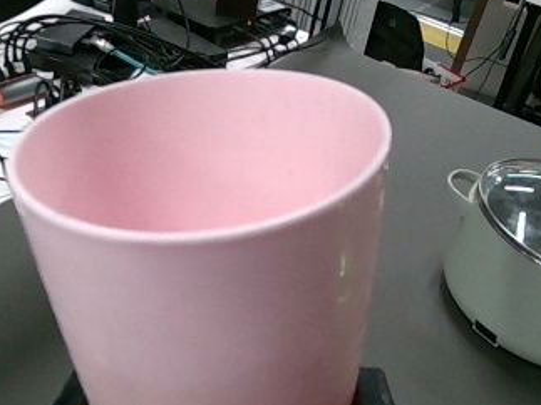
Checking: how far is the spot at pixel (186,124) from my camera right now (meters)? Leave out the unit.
0.146
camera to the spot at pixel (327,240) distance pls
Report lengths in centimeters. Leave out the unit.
9.5
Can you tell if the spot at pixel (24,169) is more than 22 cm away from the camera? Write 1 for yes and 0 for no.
0
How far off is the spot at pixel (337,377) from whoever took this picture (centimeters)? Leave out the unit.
11.7
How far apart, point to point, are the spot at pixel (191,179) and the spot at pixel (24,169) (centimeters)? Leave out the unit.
4.6
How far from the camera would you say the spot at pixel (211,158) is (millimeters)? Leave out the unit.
149
